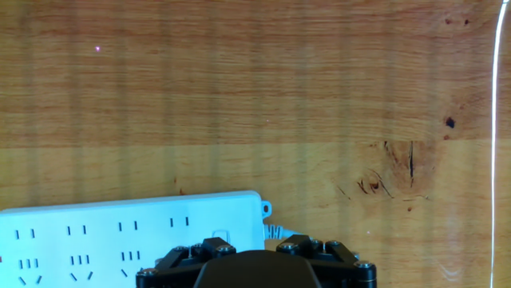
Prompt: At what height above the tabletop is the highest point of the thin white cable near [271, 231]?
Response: 1.6 centimeters

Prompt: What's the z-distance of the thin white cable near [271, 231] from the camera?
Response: 32.1 centimeters

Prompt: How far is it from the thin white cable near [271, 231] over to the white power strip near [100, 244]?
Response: 14.4 centimeters

